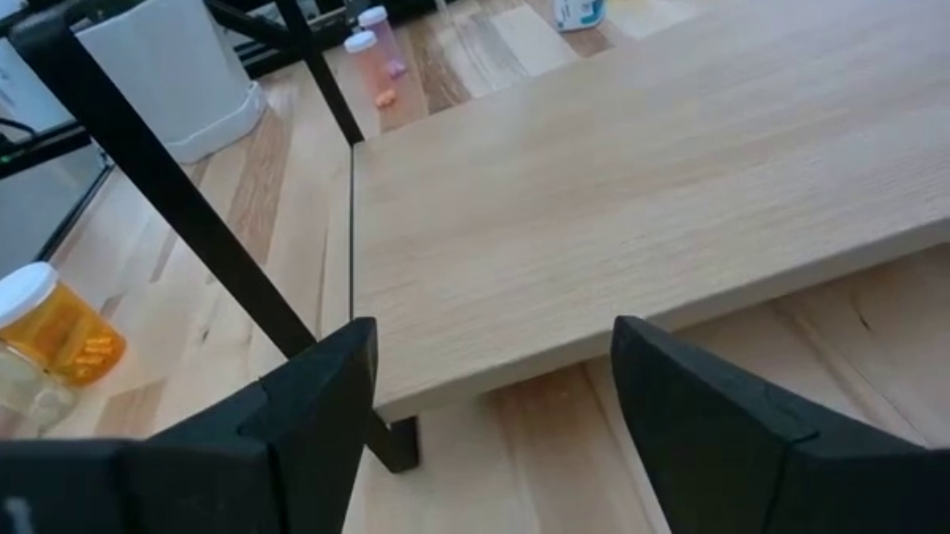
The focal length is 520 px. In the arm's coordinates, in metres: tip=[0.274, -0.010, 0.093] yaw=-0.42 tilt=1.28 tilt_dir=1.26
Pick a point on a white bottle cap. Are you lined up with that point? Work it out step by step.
White bottle cap: at (22, 289)
Spot straight below the gripper: (554, 470)
Offset right in the picture ~ -0.267 m
Offset up in the picture ~ 0.130 m
Picture right, in the arm's axes = (cos(yaw), sin(yaw)) = (cos(-0.42), sin(-0.42)) = (0.913, -0.408)
Picture up, in the arm's axes = (-sin(yaw), cos(yaw)) = (0.408, 0.913)
Move = offset right * picture right + offset up * picture up = -0.267 * (0.913, -0.408) + 0.130 * (0.408, 0.913) = (-0.191, 0.228) m
Goal = tip + move = (0.274, -0.010) + (-0.191, 0.228) = (0.083, 0.218) m
Distance to move = sqrt((-0.191)**2 + 0.228**2) = 0.297 m
Lined up (within 0.02 m)? 0.297 >= 0.02, so no
